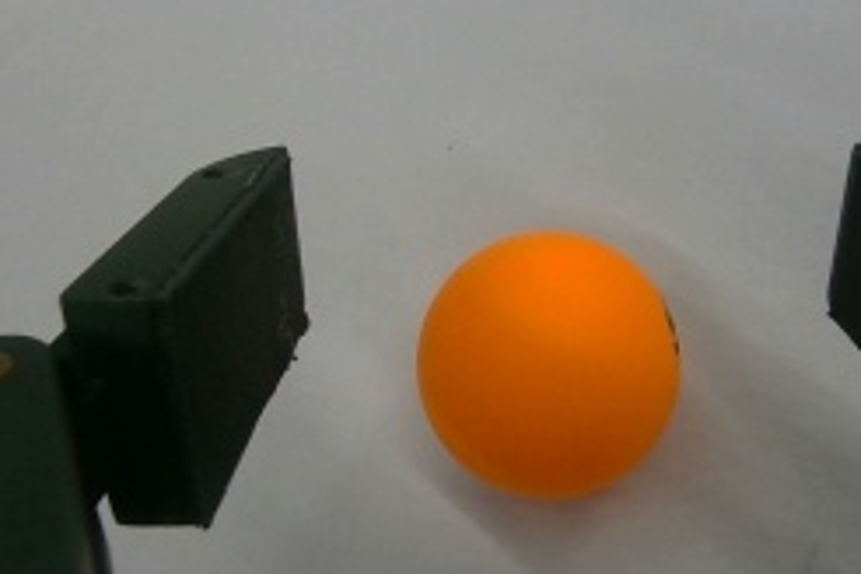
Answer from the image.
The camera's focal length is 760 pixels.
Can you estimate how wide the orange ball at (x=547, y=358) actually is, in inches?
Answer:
1.4 in
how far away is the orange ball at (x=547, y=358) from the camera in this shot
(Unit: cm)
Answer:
10.4 cm
